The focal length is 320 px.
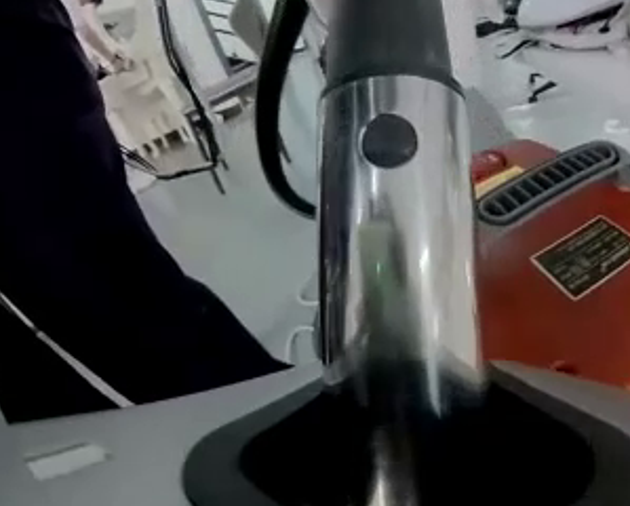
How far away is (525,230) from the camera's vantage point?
168 millimetres

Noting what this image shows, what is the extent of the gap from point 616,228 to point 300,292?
0.793 meters

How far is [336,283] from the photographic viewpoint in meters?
0.086

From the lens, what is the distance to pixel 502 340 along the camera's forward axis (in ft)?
0.449

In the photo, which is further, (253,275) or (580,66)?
(253,275)

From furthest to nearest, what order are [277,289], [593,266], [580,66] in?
[277,289] → [580,66] → [593,266]

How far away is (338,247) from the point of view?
0.085m

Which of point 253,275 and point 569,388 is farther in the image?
point 253,275

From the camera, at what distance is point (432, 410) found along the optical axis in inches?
3.01

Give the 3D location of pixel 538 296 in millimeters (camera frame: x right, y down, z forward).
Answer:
(114, 27, 139)

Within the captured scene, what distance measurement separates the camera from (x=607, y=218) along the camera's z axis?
0.139 metres

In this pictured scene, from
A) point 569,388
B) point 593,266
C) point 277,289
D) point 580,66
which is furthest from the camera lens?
point 277,289

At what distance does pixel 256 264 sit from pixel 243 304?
15.8 cm

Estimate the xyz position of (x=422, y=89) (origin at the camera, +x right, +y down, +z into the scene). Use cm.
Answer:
(2.7, -4.4, 7.5)

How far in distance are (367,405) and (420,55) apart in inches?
3.93

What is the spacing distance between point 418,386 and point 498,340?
0.088 metres

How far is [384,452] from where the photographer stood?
0.080 meters

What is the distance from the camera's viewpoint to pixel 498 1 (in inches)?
36.31

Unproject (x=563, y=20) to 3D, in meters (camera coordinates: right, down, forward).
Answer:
(0.567, -0.565, 0.473)

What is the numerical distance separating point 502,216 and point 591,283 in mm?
62

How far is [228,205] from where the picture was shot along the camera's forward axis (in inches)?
58.93

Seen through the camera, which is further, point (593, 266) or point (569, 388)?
point (593, 266)
